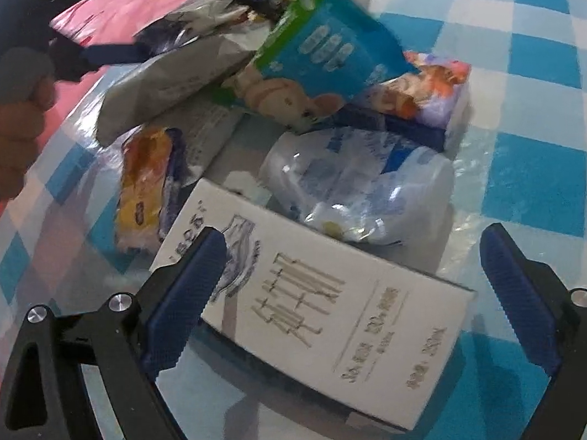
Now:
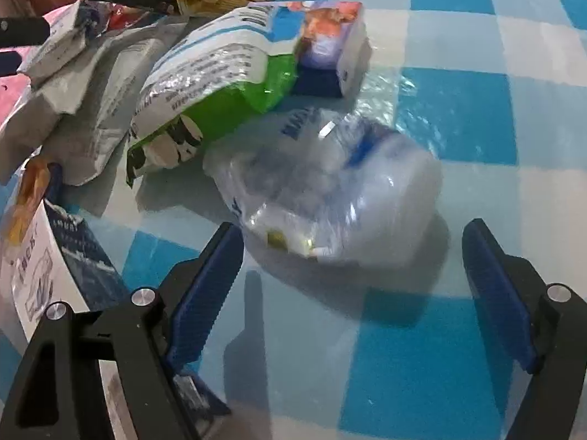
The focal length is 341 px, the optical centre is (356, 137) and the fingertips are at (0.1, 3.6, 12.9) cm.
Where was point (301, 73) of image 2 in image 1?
[414, 126]
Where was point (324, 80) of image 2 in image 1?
[432, 136]
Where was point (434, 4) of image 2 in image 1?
[529, 70]
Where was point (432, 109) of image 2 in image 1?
[518, 175]
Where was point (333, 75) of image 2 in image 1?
[441, 133]
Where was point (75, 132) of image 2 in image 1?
[179, 117]
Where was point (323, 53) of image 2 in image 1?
[436, 113]
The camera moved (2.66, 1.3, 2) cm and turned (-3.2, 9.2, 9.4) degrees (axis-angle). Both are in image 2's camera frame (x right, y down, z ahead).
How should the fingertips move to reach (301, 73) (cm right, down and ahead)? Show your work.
Match in image 1: (414, 126)
Lens distortion: small
Corrected for the turn = (414, 126) rotated by (3.2, -9.2, -9.4) degrees = (355, 102)
Disparity in x = 355 - 301 = 54 px
Pixels from centre = 355 - 356 = -1 px
Depth = (focal length × move right - pixels from centre × move ahead) / disparity = (341 × 2.66 - (-1) × 2) / 54 = (907.06 - (-2)) / 54 = 909.06 / 54 = 16.8 cm
Right of the camera = (x - centre x) × depth / focal length = (301 - 356) × 16.8 / 341 = -2.7 cm
Down from the camera = (y - centre y) × depth / focal length = (73 - 137) × 16.8 / 341 = -3.2 cm
From the fingertips = (right, down, depth) - fingertips = (-2.7, -3.2, 16.8) - (0.1, 3.6, 12.9) = (-2.8, -6.8, 3.9) cm
If I closed now, would that point be between the fingertips? no
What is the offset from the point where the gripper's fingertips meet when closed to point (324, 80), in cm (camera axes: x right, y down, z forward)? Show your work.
Match in image 1: (432, 136)
Lens distortion: small
Corrected for the turn = (432, 136) rotated by (3.2, -9.2, -9.4) degrees = (374, 109)
Disparity in x = 374 - 324 = 50 px
Pixels from centre = 374 - 356 = 18 px
Depth = (focal length × move right - pixels from centre × move ahead) / disparity = (341 × 2.66 - 18 × 2) / 50 = (907.06 - 36) / 50 = 871.06 / 50 = 17.4 cm
Right of the camera = (x - centre x) × depth / focal length = (324 - 356) × 17.4 / 341 = -1.6 cm
Down from the camera = (y - centre y) × depth / focal length = (80 - 137) × 17.4 / 341 = -2.9 cm
From the fingertips = (right, down, depth) - fingertips = (-1.6, -2.9, 17.4) - (0.1, 3.6, 12.9) = (-1.7, -6.5, 4.5) cm
If I closed now, would that point be between the fingertips? no
